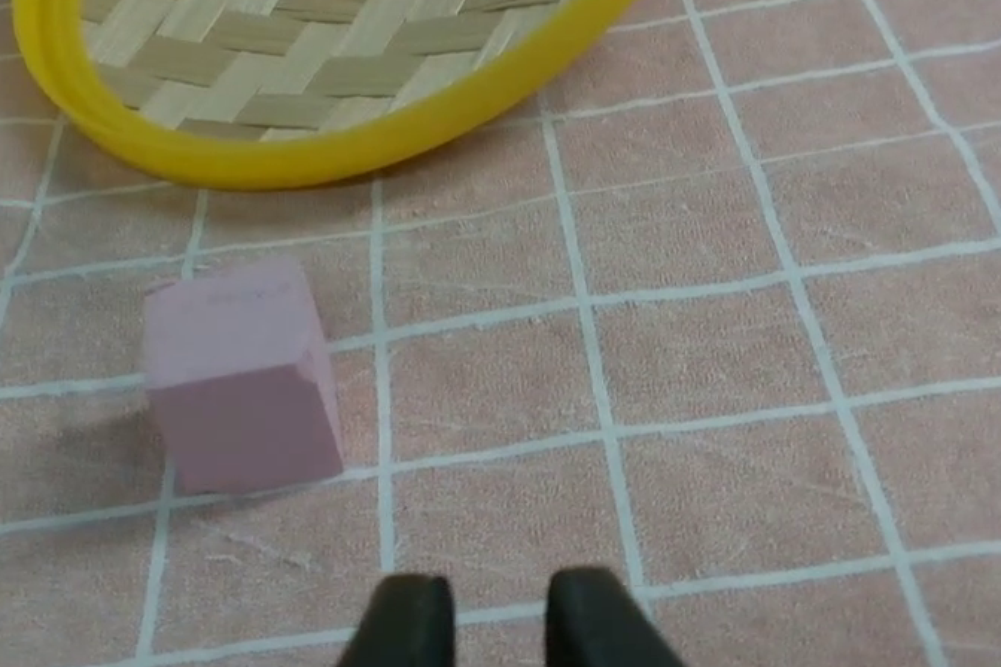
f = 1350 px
[INFO] breadth of the pink cube (inches): 1.4
[INFO] depth to the pink cube (inches): 10.4
